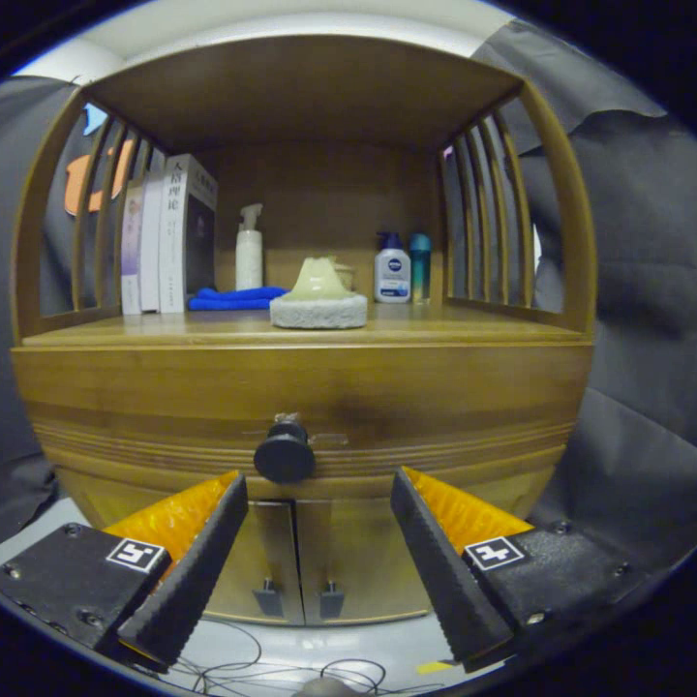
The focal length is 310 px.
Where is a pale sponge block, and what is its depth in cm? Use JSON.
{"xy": [336, 313], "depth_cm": 21.0}
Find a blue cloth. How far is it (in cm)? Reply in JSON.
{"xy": [250, 298], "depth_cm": 39.9}
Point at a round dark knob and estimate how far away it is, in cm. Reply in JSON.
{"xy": [285, 461], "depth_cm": 17.8}
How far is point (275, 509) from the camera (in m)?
0.229
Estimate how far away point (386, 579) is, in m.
0.270
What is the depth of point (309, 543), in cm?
24.4
